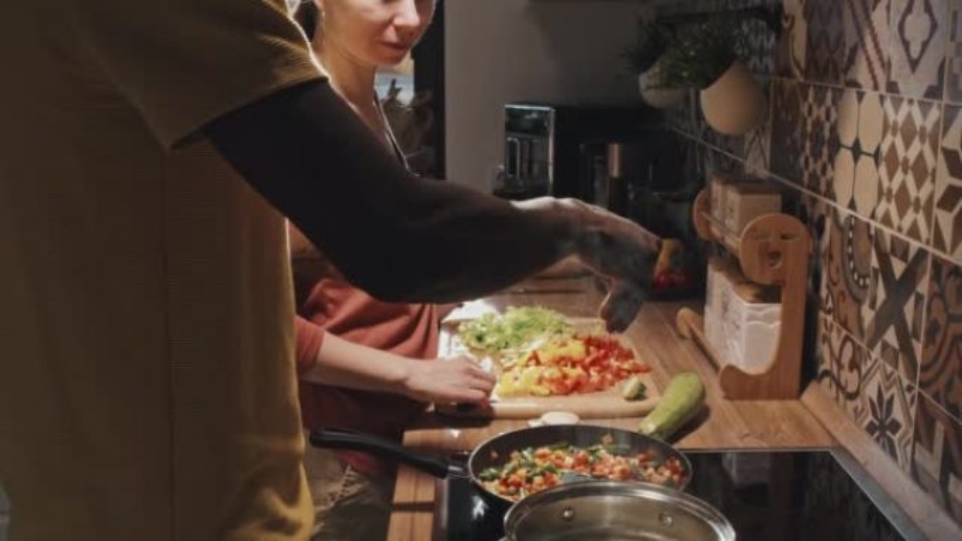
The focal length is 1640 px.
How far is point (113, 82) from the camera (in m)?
1.424
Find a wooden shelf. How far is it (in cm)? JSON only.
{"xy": [767, 267], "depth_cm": 225.4}
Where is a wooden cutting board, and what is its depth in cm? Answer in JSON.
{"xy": [550, 402], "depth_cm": 228.0}
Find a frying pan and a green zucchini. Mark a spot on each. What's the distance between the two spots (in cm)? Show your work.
Frying pan: pixel (504, 450), depth ≈ 206.8 cm
Green zucchini: pixel (675, 406), depth ≈ 215.7 cm
Offset in the image plane ≈ 23.2 cm
Depth offset = 215.7 - 206.8 = 8.9 cm
Distance = √(offset in the image plane² + depth offset²) = √(23.2² + 8.9²) = 24.8 cm
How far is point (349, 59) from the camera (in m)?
2.202
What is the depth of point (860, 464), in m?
2.060
